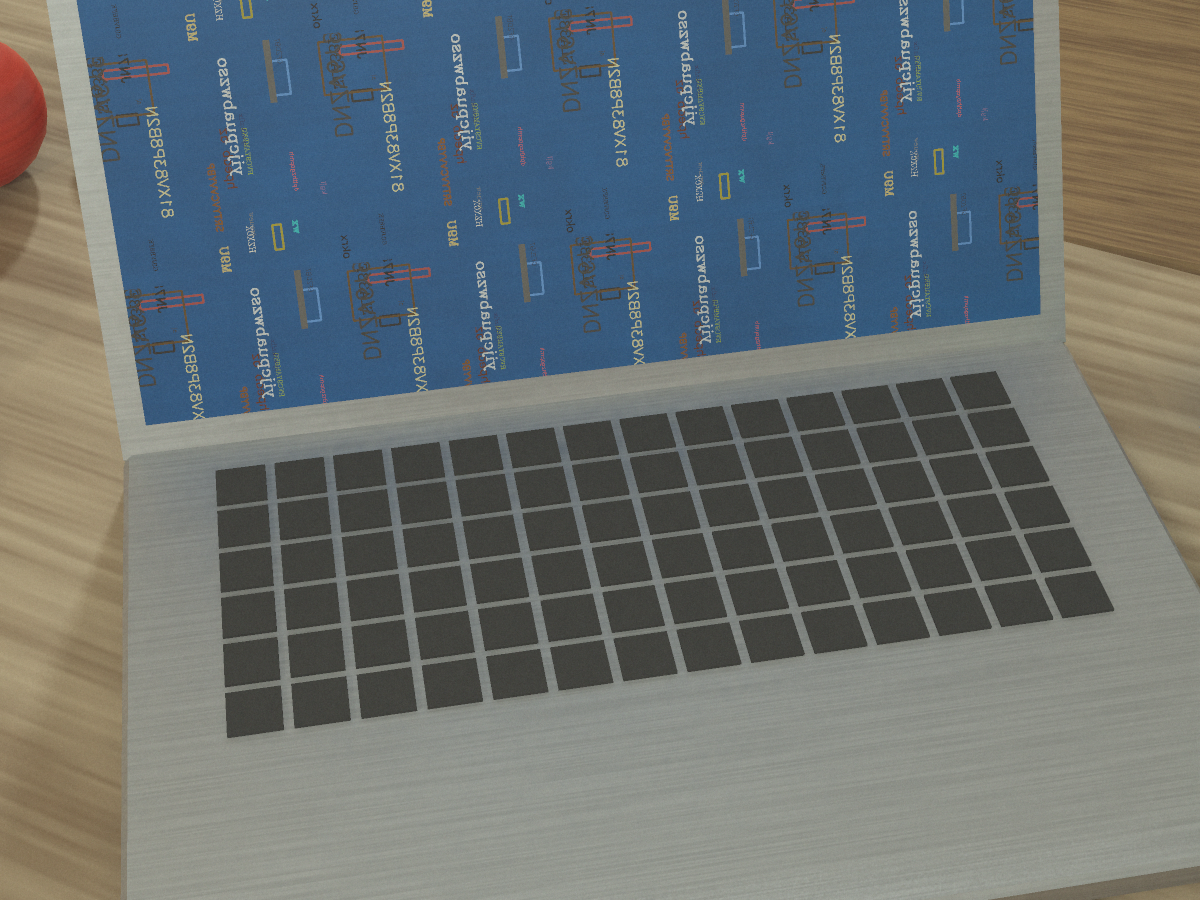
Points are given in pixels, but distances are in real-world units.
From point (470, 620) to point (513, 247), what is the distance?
130mm

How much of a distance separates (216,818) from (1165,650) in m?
0.276

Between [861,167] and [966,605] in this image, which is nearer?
[966,605]

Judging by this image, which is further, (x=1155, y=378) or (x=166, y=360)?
(x=1155, y=378)

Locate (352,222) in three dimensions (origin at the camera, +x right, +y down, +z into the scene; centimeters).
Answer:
(-8.0, -7.3, 62.8)

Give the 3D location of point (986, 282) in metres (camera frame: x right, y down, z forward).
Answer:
(0.132, -0.057, 0.665)

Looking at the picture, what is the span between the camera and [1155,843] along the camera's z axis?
0.521 metres

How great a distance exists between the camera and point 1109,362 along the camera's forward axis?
684 millimetres

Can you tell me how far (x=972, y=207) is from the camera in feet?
2.156

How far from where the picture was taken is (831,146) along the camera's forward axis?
644mm

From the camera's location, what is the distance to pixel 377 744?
549 mm

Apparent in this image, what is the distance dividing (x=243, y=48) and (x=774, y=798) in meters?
0.282

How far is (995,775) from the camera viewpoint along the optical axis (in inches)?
21.18

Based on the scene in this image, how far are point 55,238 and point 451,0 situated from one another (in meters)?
0.218

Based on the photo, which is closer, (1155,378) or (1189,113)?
(1155,378)

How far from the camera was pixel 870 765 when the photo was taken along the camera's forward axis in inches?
21.31

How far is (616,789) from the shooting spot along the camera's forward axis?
1.760ft
